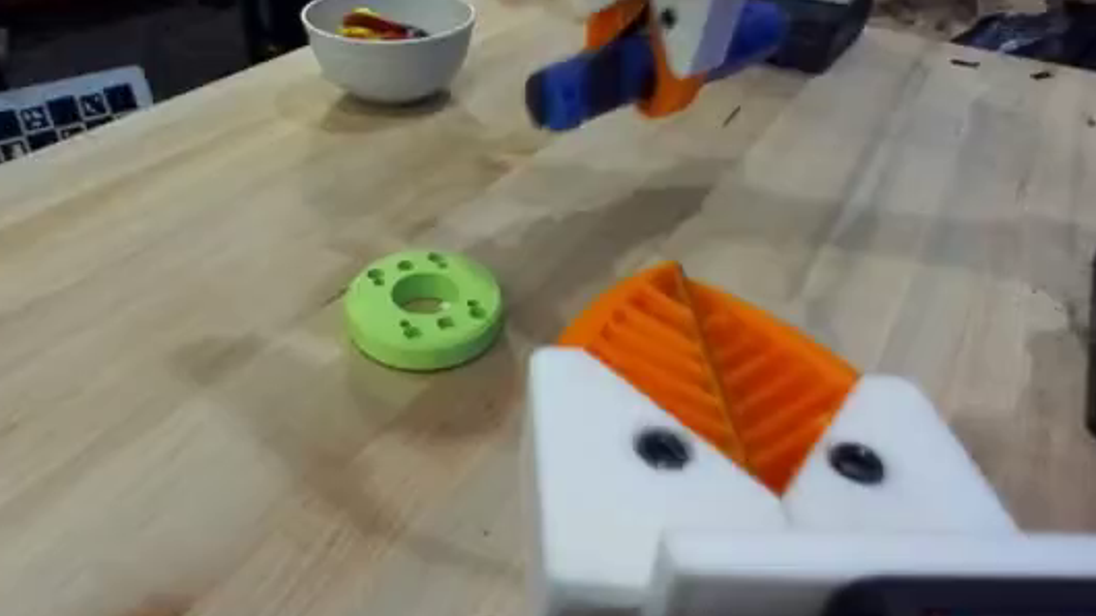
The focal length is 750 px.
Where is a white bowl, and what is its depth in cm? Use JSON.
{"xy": [387, 69], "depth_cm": 62.0}
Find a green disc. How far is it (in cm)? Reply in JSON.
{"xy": [424, 306], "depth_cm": 44.4}
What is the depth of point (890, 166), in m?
0.61
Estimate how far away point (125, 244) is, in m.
0.49
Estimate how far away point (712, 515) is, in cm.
10.5
